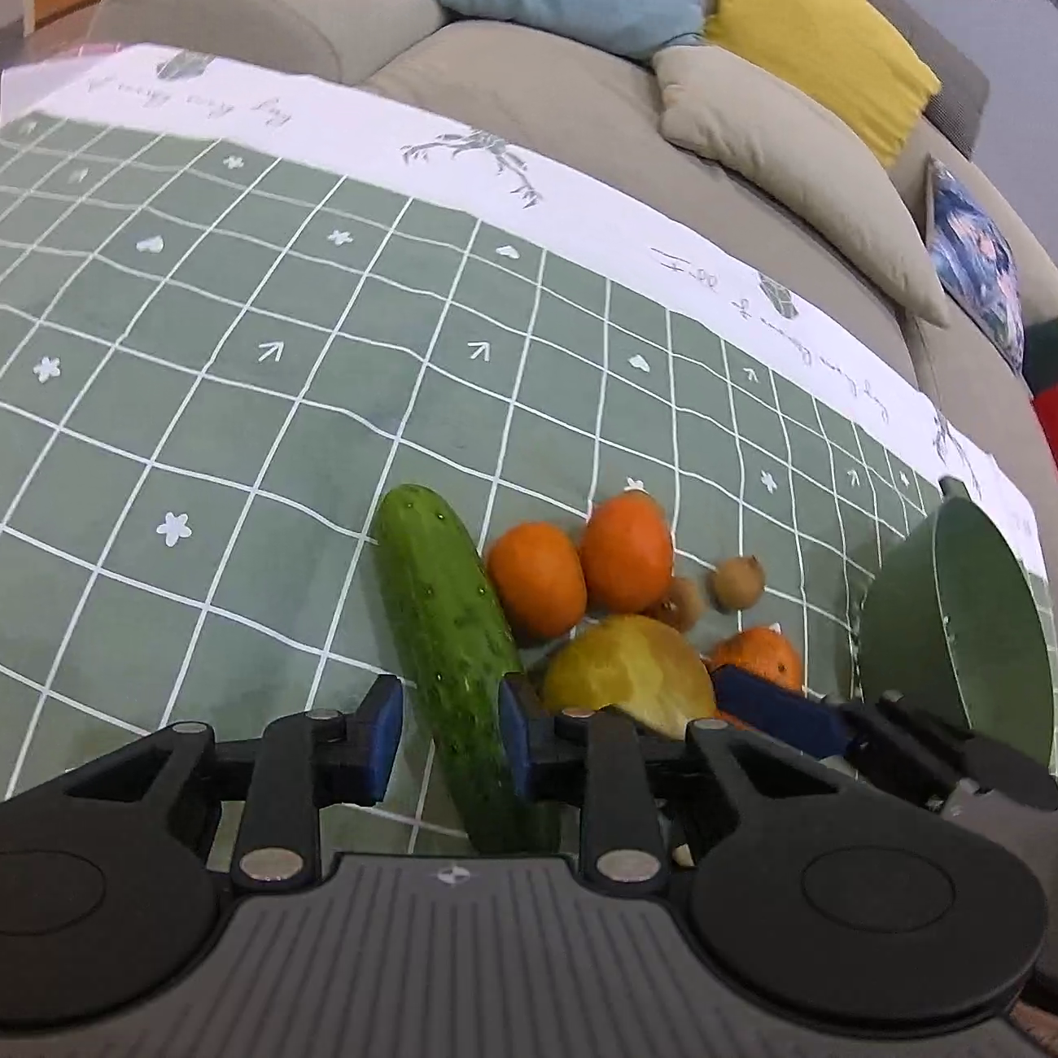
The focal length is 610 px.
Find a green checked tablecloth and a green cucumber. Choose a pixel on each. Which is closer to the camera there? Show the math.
Green checked tablecloth: pixel (124, 423), depth: about 22.4 cm
Green cucumber: pixel (445, 643), depth: about 19.6 cm
Comparison: 19.6 < 22.4
Closer: green cucumber
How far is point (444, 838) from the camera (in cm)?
19.7
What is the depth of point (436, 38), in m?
0.560
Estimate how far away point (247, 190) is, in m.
0.310
